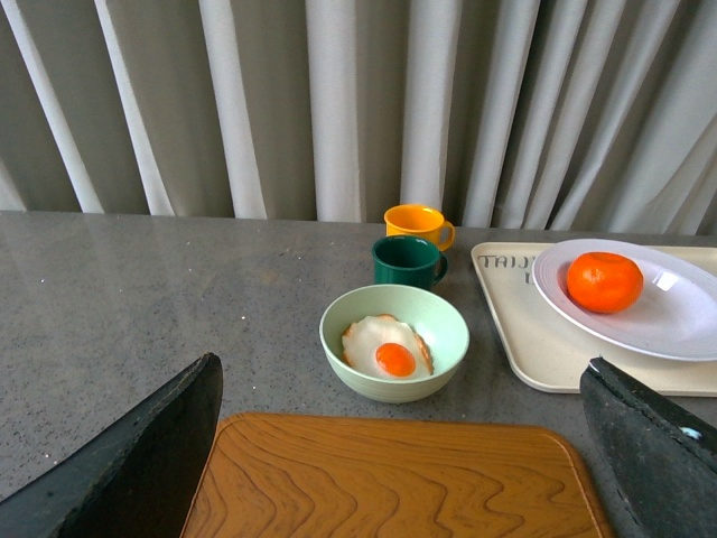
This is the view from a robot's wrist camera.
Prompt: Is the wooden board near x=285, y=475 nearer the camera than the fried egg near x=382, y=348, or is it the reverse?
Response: the wooden board

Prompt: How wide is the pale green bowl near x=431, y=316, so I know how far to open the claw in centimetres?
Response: 12.5 centimetres

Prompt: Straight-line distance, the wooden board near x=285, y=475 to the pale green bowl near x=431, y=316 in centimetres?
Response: 20.1 centimetres

